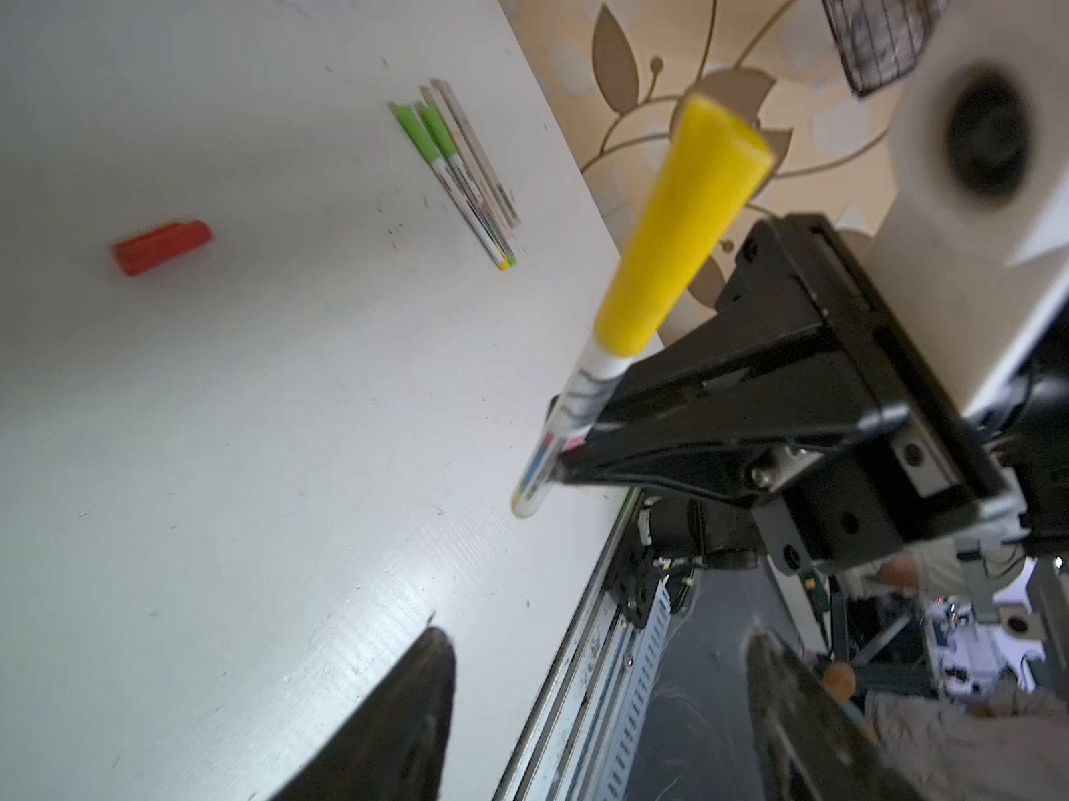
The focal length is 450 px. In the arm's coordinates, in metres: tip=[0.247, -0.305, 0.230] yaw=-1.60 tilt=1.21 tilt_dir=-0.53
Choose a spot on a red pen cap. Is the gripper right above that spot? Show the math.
Red pen cap: pixel (162, 245)
Spot straight below the gripper: (234, 665)
Error right in the picture ~ -0.090 m
Error up in the picture ~ 0.168 m
Picture right, in the arm's axes = (cos(yaw), sin(yaw)) = (cos(-1.60), sin(-1.60)) = (-0.029, -1.000)
Picture up, in the arm's axes = (-sin(yaw), cos(yaw)) = (1.000, -0.029)
Move = error right * picture right + error up * picture up = -0.090 * (-0.029, -1.000) + 0.168 * (1.000, -0.029) = (0.171, 0.085) m
Goal = tip + move = (0.247, -0.305) + (0.171, 0.085) = (0.418, -0.220) m
Length of the move = sqrt(0.171**2 + 0.085**2) = 0.191 m
Lined up (within 0.02 m)? 0.191 >= 0.02, so no
